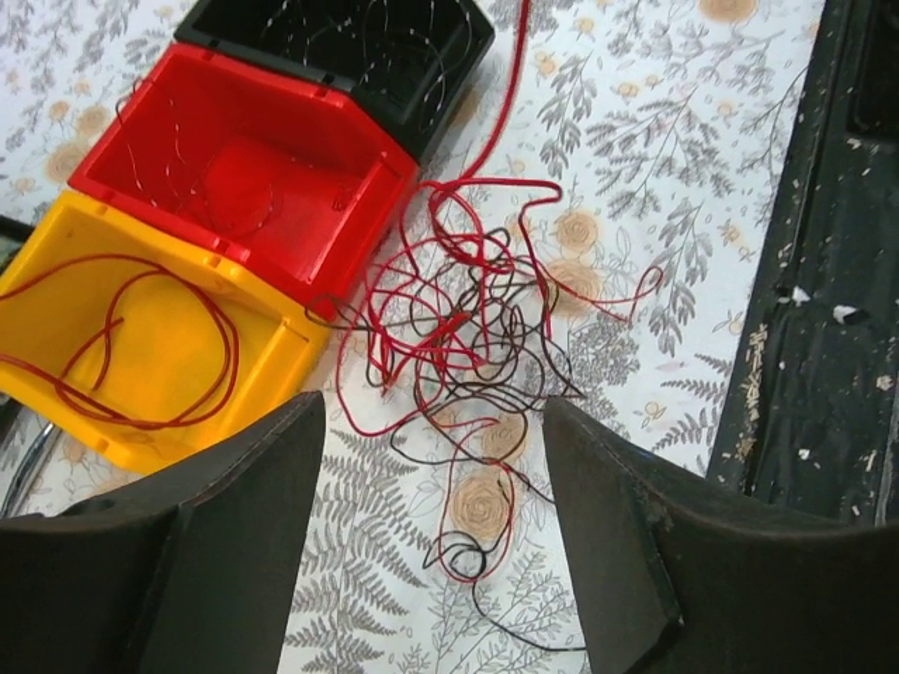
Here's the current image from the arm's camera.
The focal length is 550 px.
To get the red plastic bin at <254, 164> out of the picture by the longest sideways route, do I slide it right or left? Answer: Right
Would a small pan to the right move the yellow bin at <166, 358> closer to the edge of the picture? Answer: Yes
